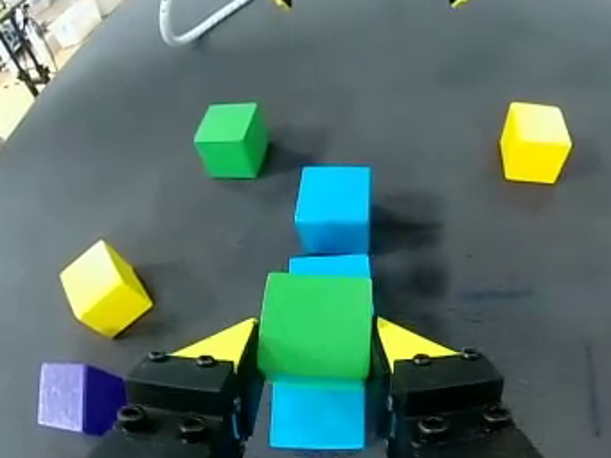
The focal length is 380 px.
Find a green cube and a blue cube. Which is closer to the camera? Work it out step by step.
Green cube: pixel (313, 317), depth: about 9.8 cm
Blue cube: pixel (335, 198), depth: about 15.8 cm
Comparison: 9.8 < 15.8
Closer to the camera: green cube
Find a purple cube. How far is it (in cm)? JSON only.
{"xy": [83, 397], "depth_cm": 10.9}
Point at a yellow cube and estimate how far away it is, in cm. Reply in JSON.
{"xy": [534, 140], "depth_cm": 16.7}
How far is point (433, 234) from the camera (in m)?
0.174
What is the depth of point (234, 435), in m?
0.070
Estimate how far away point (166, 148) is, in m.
0.235
